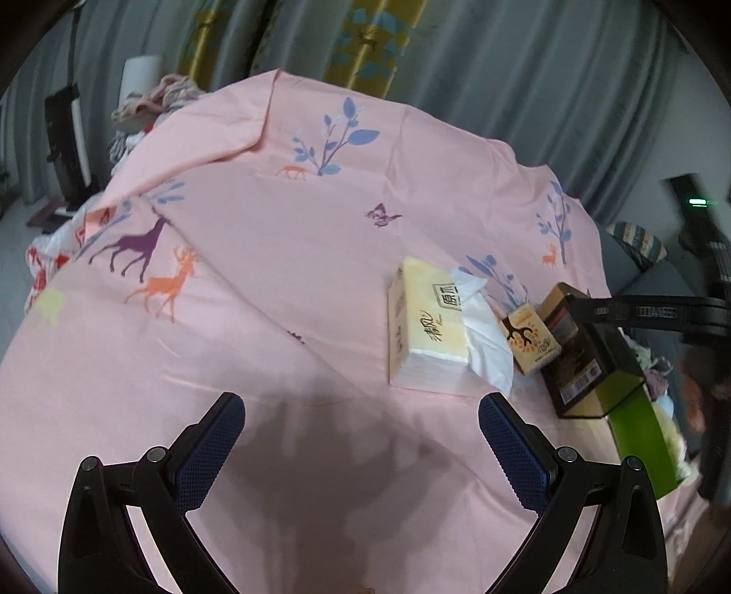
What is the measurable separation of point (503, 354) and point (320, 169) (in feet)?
1.599

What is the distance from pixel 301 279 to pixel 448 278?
14.4 centimetres

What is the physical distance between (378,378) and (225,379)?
11.8 centimetres

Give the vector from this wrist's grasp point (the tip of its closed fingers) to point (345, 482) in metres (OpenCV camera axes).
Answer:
(-0.011, 0.072, 0.023)

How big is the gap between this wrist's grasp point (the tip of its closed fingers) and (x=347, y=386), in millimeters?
77

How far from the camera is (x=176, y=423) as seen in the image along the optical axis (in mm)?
139

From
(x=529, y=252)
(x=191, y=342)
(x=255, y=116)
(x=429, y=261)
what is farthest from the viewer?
(x=529, y=252)

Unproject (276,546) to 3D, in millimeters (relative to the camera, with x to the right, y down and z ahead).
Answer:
(-48, 130, 111)

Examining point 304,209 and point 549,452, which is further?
point 304,209

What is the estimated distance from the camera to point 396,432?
19.0 centimetres

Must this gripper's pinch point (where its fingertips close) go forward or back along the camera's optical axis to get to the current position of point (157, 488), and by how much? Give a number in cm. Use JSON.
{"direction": "back", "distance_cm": 8.4}

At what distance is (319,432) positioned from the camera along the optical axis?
17.3cm

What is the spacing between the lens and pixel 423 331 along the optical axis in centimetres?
20.4

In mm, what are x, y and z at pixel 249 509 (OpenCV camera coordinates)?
(-64, 112, 122)

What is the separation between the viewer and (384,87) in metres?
0.763

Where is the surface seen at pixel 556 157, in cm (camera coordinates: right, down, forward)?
(86.5, -69.4, 89.3)

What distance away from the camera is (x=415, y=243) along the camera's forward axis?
398 millimetres

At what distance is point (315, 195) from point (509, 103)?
949mm

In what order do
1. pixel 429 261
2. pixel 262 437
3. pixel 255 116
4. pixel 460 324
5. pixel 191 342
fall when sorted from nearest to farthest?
pixel 262 437
pixel 191 342
pixel 460 324
pixel 429 261
pixel 255 116

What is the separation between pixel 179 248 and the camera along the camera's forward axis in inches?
8.51

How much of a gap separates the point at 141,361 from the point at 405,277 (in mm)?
231

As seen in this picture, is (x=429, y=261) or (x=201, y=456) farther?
(x=429, y=261)

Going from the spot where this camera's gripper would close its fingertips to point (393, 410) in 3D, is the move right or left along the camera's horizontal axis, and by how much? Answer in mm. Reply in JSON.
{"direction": "right", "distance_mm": 24}

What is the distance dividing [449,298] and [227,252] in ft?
0.729

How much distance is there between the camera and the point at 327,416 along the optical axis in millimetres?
183

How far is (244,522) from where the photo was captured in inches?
4.54

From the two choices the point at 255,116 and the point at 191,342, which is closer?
the point at 191,342
